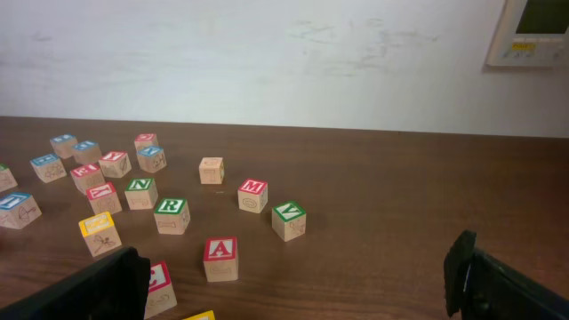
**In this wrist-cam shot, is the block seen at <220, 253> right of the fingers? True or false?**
false

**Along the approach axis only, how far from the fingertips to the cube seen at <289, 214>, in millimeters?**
roughly 201 mm

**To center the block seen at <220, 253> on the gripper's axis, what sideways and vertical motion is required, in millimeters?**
left: 61 mm, down: 127 mm

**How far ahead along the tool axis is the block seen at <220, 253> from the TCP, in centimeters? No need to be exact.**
roughly 14 cm

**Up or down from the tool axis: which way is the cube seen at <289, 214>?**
down

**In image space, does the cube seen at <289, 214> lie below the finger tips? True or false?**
false

